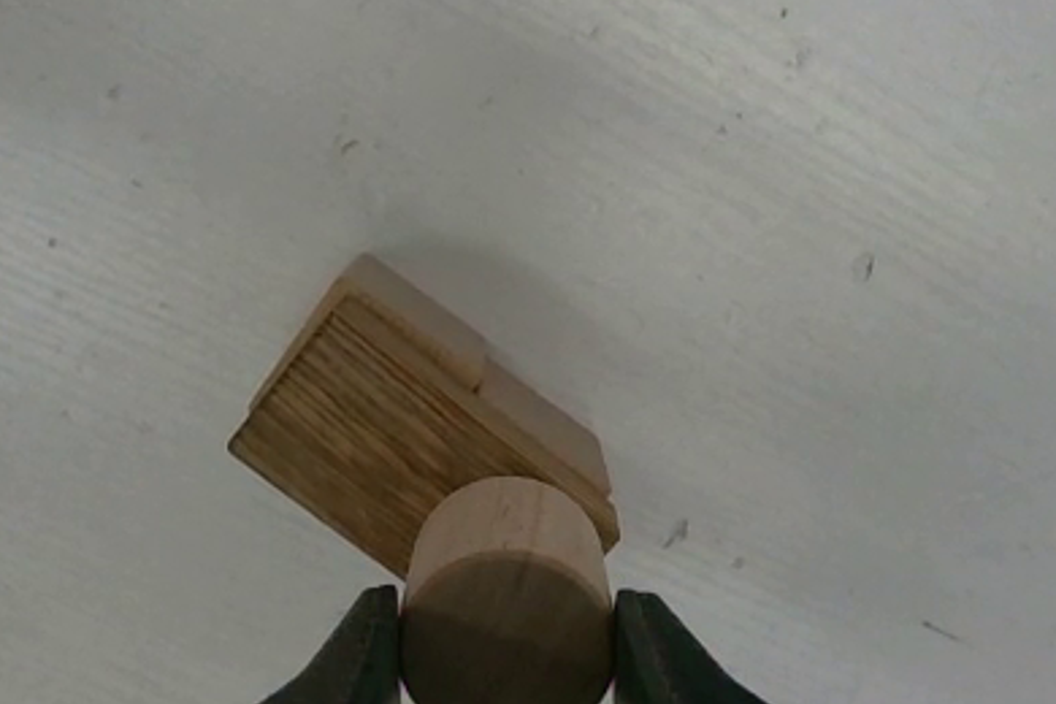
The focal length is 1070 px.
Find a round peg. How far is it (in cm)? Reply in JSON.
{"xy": [507, 602], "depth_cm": 13.5}
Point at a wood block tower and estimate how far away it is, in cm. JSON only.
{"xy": [402, 426], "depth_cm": 16.8}
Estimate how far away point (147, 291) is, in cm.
20.3
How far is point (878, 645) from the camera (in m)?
0.228
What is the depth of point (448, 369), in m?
0.175
